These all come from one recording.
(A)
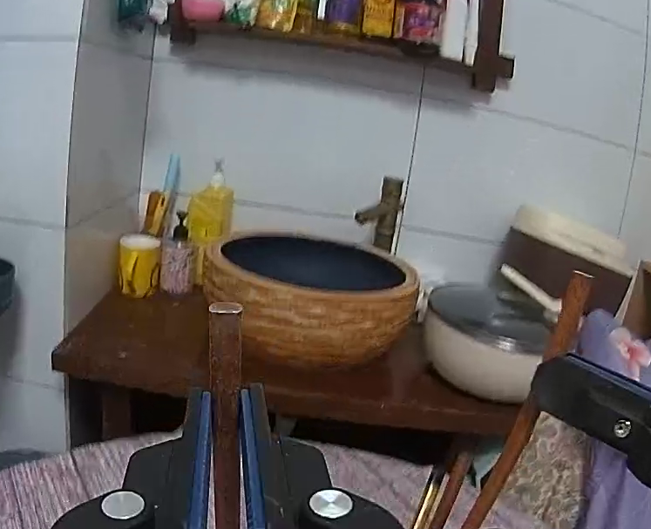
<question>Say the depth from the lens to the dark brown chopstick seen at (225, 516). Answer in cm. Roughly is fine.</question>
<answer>12 centimetres.</answer>
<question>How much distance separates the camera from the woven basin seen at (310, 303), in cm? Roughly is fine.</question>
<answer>77 centimetres.</answer>
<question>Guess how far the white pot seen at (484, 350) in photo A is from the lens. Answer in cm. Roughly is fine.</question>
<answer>79 centimetres.</answer>
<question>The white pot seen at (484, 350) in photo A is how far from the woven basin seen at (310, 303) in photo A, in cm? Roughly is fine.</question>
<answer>28 centimetres.</answer>
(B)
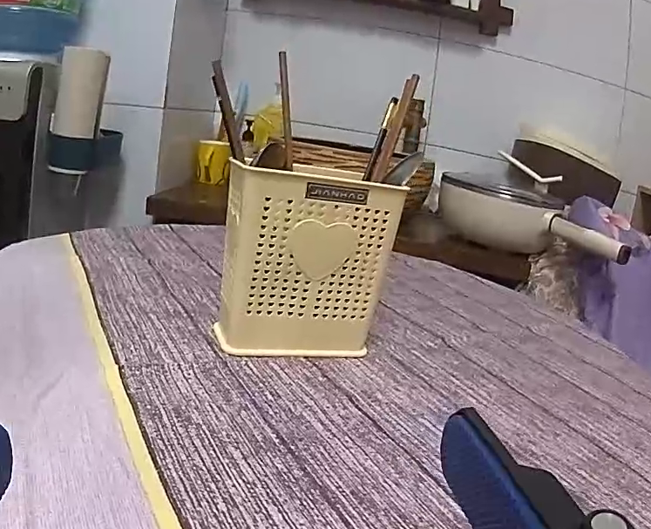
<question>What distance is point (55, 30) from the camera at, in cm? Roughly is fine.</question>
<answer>88 centimetres.</answer>
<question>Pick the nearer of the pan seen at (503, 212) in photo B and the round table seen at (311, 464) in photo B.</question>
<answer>The round table.</answer>
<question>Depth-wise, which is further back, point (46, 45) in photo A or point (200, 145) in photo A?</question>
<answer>Point (200, 145) in photo A.</answer>
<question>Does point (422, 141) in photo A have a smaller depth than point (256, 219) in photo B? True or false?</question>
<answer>False.</answer>
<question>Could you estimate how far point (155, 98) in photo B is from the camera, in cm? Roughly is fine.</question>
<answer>105 centimetres.</answer>
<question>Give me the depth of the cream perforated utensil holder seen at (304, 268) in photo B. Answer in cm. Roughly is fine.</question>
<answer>43 centimetres.</answer>
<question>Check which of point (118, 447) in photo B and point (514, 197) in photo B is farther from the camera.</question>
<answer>Point (514, 197) in photo B.</answer>
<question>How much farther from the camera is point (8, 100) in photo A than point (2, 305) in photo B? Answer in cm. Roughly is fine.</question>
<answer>28 centimetres.</answer>
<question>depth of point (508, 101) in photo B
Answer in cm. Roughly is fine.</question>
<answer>139 centimetres.</answer>
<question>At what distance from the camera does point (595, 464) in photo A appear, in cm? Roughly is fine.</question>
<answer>77 centimetres.</answer>
